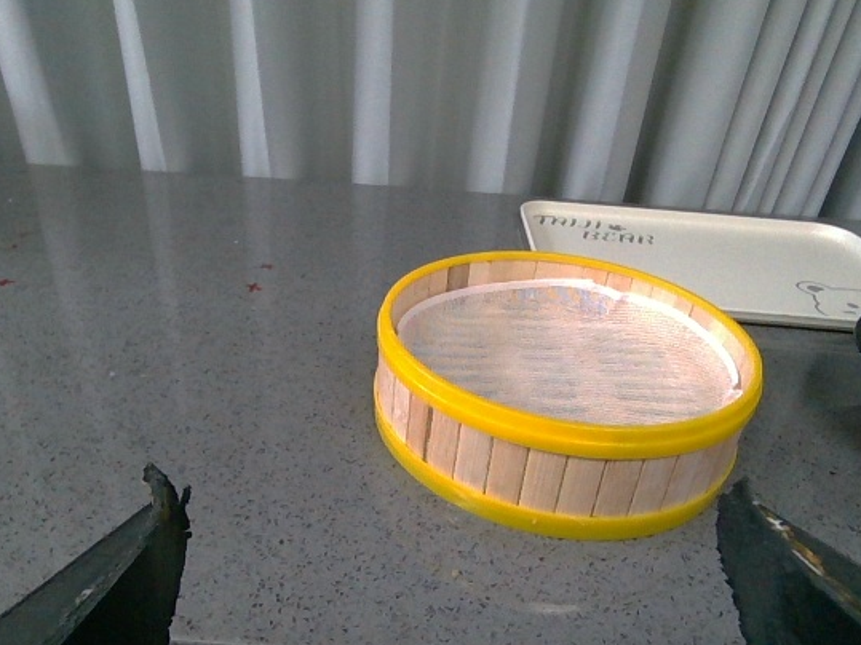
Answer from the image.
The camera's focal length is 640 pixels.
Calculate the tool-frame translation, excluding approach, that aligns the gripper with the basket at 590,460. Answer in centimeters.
It's 8.3 cm right and 10.6 cm down in the gripper's frame.

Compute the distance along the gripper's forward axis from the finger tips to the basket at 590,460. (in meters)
0.156 m.

